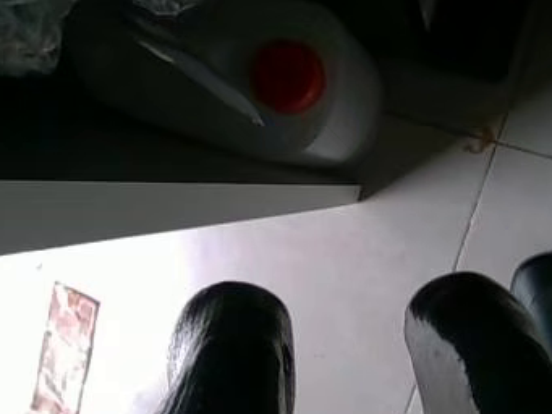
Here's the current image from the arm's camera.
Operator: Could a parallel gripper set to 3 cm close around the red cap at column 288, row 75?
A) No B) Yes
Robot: A
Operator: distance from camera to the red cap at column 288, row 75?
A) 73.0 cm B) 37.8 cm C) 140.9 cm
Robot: B
